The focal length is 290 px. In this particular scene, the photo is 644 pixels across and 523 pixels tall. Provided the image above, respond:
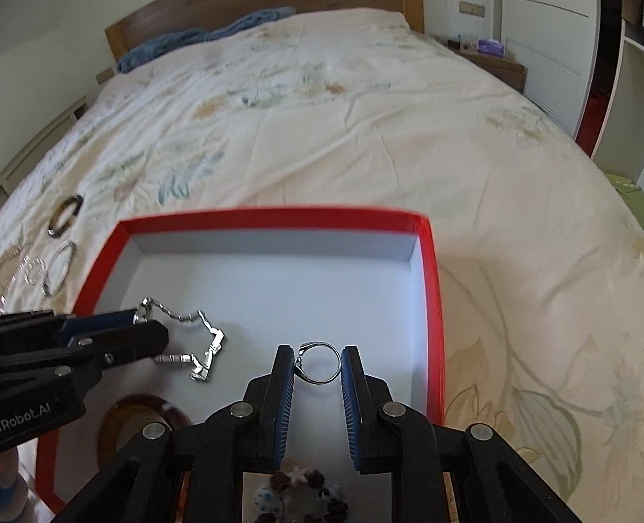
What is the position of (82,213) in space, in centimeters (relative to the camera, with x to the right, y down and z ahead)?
(-30.1, -6.7, 26.7)

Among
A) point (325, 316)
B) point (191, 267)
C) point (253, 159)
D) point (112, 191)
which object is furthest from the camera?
point (112, 191)

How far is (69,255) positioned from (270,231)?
25.0cm

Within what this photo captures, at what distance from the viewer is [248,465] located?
0.196 feet

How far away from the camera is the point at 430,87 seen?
0.336 meters

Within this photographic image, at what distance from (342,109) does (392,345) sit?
26.6 centimetres

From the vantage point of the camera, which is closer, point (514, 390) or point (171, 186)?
point (514, 390)

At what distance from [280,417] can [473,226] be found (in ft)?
0.515

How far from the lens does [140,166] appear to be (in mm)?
302

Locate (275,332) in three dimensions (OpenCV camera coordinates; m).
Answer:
(-0.025, 0.038, 0.151)

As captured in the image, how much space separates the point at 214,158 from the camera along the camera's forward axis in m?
0.263

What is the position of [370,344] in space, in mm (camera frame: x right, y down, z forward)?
(25, 42, 142)

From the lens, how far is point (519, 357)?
11.5 centimetres

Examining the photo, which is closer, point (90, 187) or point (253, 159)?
point (253, 159)

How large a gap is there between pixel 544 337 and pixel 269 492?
15.8cm

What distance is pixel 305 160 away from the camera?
231 millimetres

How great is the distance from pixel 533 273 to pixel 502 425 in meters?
0.089

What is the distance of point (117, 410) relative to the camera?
0.396ft

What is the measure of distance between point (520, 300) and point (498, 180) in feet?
0.335

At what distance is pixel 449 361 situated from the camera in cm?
12.7

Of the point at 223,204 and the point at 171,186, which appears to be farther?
the point at 171,186

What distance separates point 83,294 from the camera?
13.9cm

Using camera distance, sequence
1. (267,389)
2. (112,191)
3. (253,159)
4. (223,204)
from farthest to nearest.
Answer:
(112,191), (253,159), (223,204), (267,389)
